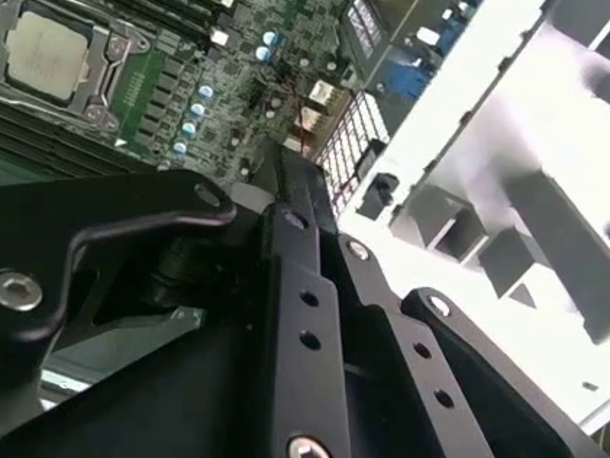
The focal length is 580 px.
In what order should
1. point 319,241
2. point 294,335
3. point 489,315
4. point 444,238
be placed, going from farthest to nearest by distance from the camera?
point 489,315
point 444,238
point 319,241
point 294,335

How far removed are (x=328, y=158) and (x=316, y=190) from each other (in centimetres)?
15.9

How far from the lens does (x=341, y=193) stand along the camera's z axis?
260 mm

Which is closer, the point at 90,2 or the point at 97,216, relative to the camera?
the point at 97,216

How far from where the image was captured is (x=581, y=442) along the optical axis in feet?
0.33

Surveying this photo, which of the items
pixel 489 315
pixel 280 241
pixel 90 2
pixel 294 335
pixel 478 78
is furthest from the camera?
pixel 489 315

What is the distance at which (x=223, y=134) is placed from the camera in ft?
1.17

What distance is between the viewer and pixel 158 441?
6.7 cm

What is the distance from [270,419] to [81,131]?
32.7 centimetres

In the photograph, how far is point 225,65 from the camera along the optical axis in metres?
0.33

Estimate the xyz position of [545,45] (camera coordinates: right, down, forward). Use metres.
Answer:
(0.142, -0.109, 0.350)

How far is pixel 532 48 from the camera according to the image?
0.35 m

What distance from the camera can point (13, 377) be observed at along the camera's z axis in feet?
0.23

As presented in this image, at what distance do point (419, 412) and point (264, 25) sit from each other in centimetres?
28.0

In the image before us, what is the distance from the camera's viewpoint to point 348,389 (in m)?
0.09

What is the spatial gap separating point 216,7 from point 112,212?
243mm

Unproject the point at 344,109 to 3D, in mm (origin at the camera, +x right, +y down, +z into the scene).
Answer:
(21, -65, 315)

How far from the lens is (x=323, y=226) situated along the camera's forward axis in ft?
0.45

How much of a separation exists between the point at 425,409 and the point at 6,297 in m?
0.06

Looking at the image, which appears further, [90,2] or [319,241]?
[90,2]

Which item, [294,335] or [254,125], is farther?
[254,125]

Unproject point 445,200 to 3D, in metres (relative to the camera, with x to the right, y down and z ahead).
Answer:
(0.093, -0.019, 0.394)

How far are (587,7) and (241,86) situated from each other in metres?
0.20
